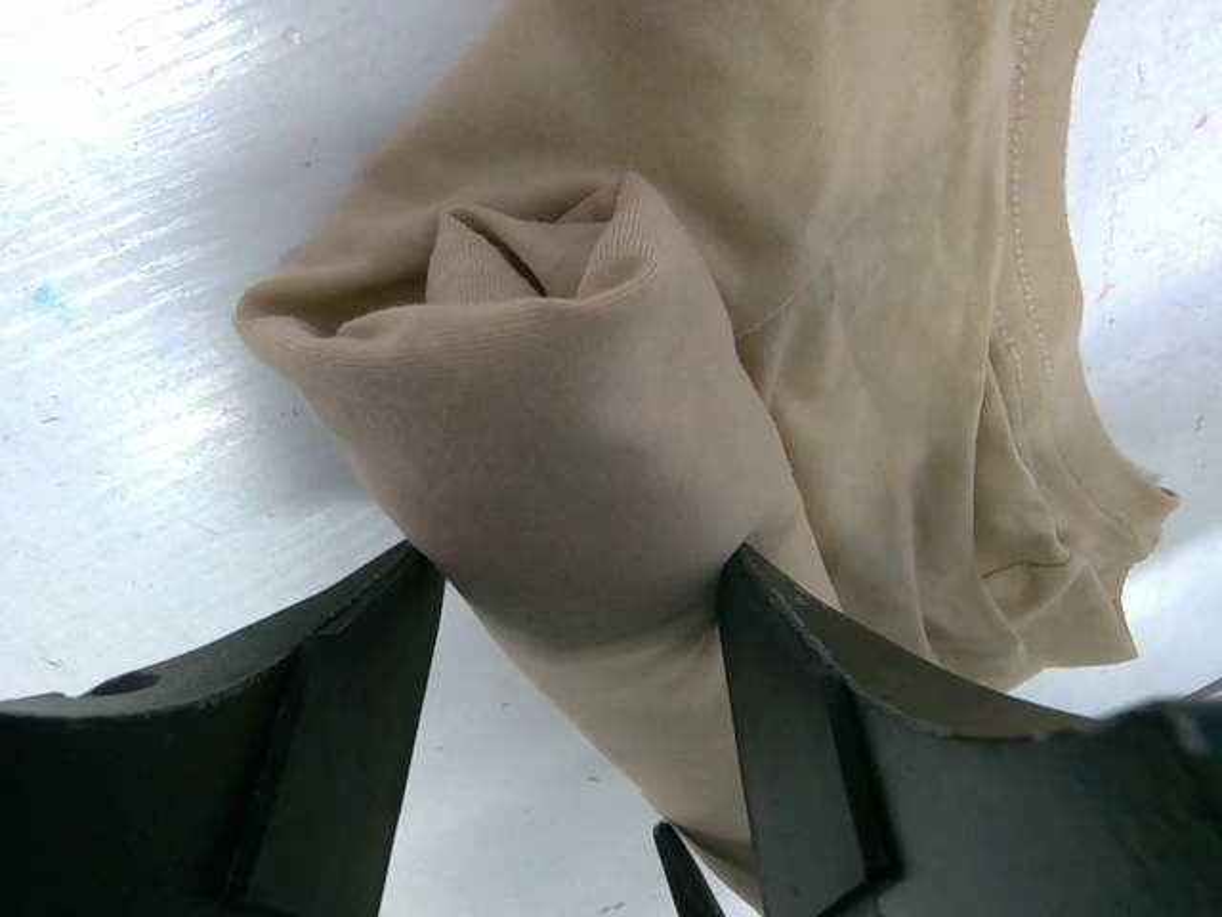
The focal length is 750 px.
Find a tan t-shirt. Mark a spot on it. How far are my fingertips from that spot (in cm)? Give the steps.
Where the fingertips would meet: at (578, 552), depth ~ 14.9 cm
Tan t-shirt: at (701, 277), depth ~ 12.6 cm
Forward = object depth - fingertip depth = 12.6 - 14.9 = -2.3 cm
Right of the fingertips ~ 2.2 cm
Down from the fingertips ~ -4.9 cm
Straight-line distance = sqrt(forward**2 + right**2 + down**2) = sqrt((-2.3)**2 + 2.2**2 + (-4.9)**2) = 5.8 cm
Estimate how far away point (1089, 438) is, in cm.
21.3
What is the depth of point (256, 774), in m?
0.07
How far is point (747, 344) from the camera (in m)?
0.15
